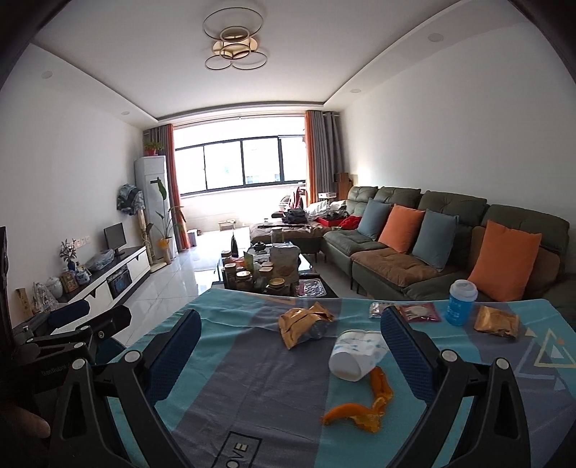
Range to the green sofa seen at (x=466, y=240), in meters?
1.150
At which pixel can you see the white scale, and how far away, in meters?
White scale not visible.
Where in the image can you see a crumpled gold wrapper?
(x=304, y=322)
From where this photo was taken, how far away is pixel (x=184, y=409), in meters?
0.205
Determine the distance from the TV cabinet seen at (x=107, y=277) to pixel (x=333, y=117). (Unit: meters)
4.293
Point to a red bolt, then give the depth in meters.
No red bolt in this image.
The tipped white paper cup is less than 0.18 meters from camera, true?
No.
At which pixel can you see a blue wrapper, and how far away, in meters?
Not found.
